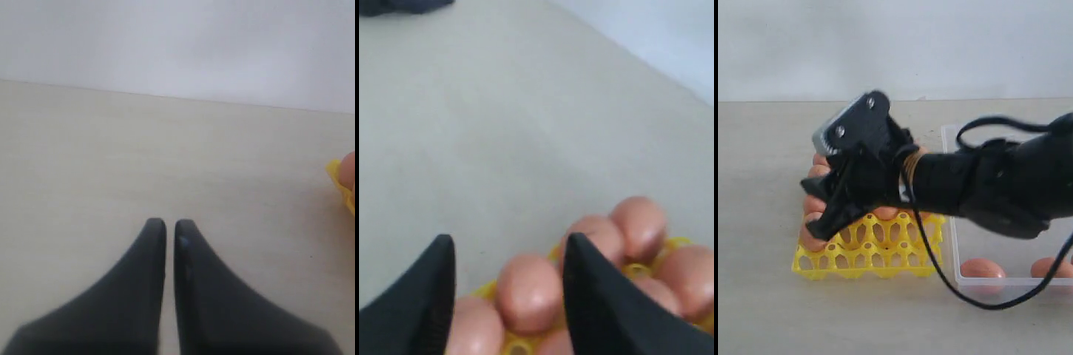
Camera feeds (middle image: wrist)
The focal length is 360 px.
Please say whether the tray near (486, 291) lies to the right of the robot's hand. No.
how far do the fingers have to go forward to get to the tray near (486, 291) Around 9.0 centimetres.
